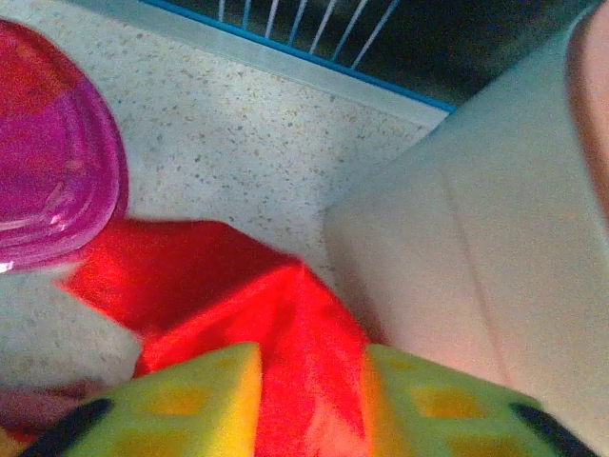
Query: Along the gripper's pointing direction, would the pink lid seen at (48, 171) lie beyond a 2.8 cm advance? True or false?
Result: True.
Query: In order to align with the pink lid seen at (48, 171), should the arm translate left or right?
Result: Left.
